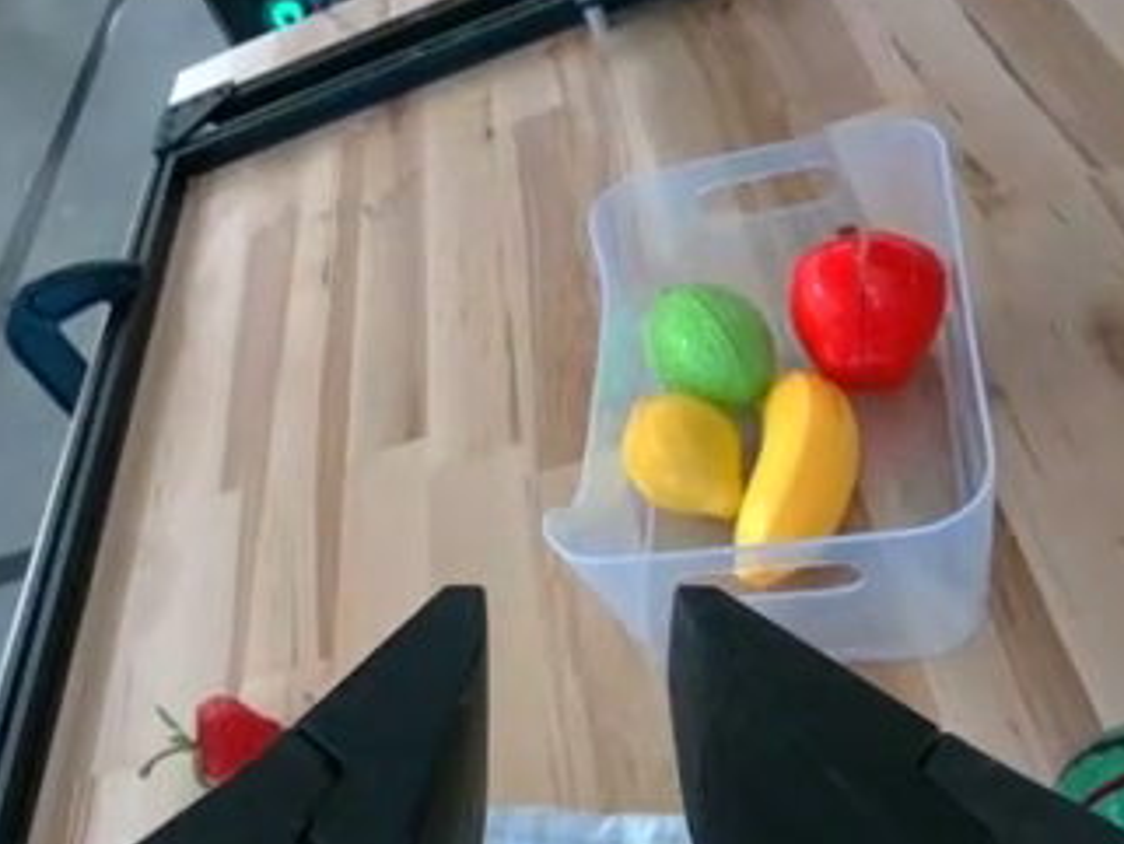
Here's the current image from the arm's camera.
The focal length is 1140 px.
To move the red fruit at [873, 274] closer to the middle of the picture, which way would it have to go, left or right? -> left
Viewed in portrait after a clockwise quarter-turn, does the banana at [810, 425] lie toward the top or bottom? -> bottom
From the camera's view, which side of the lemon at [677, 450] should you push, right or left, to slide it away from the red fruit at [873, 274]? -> right
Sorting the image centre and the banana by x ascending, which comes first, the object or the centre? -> the centre
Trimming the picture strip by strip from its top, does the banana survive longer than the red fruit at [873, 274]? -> yes
